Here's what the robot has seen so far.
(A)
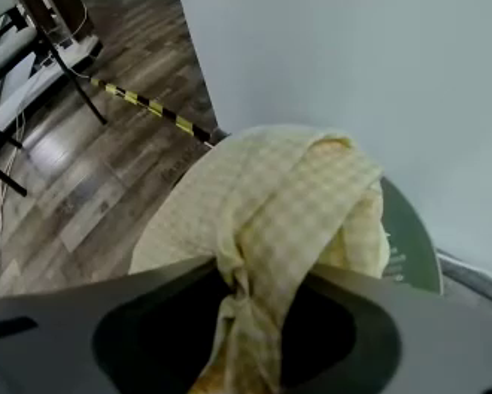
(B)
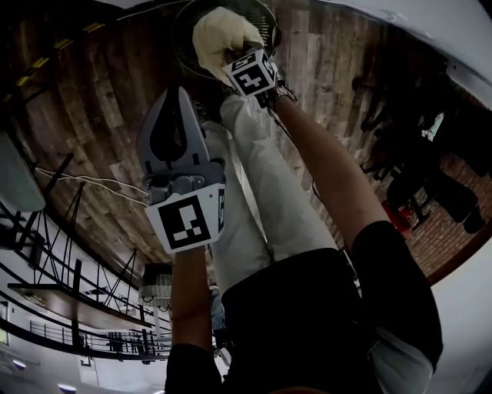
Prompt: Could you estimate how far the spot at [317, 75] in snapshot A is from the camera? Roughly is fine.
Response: 0.26 m

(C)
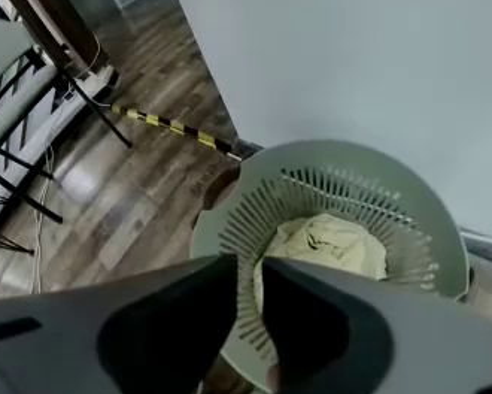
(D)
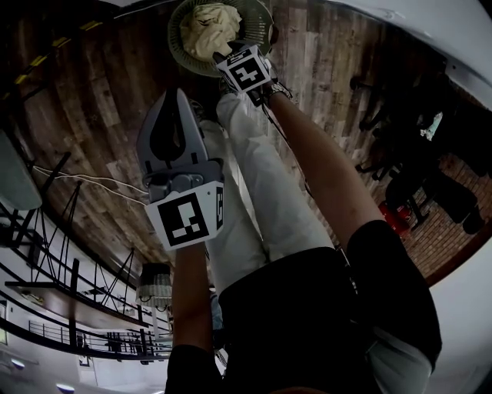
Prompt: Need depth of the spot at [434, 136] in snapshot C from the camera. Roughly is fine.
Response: 0.24 m

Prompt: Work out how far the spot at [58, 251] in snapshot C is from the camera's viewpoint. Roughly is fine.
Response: 0.76 m

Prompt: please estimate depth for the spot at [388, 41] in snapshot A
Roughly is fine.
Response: 0.16 m

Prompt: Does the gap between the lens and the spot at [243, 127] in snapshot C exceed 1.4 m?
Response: no

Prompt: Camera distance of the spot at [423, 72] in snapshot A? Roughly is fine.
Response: 0.16 m

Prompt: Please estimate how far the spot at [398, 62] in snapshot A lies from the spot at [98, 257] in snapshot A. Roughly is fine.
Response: 0.78 m

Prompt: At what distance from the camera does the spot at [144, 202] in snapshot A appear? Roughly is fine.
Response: 0.65 m

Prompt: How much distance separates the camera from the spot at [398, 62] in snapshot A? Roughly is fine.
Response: 0.17 m

